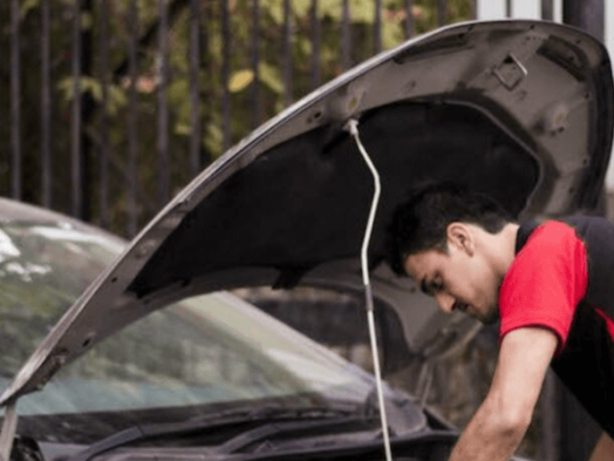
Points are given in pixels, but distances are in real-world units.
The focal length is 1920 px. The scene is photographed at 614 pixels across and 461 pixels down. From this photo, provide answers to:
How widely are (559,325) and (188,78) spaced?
17.8ft

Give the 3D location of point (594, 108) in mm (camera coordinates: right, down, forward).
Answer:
(715, -303, 4823)

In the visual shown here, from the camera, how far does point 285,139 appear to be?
13.8 feet

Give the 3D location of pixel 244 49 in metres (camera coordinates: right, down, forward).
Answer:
(-0.30, -0.86, 9.17)

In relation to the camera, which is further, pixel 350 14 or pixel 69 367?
pixel 350 14

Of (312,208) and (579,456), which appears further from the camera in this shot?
(579,456)

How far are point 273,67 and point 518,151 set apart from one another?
4.12 metres

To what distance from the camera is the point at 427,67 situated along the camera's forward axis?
4.28 metres

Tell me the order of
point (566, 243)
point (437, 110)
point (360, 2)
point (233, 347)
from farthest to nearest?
point (360, 2)
point (233, 347)
point (437, 110)
point (566, 243)

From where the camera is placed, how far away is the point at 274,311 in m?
8.09

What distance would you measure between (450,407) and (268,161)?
12.2ft

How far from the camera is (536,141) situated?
4.87m

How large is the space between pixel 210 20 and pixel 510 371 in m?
6.02

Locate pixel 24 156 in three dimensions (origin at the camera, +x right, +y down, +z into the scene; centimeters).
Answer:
(-152, -40, 1031)

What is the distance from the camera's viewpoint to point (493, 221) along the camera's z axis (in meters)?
4.07

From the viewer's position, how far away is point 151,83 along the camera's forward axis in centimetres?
970

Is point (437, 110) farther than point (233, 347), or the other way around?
point (233, 347)

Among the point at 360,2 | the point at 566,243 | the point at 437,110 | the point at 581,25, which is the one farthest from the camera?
the point at 360,2

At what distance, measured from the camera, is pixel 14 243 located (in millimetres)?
5254

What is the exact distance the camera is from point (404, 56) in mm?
4124

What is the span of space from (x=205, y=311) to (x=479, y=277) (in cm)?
168

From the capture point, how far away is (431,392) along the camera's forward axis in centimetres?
790

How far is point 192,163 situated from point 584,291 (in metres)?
4.35
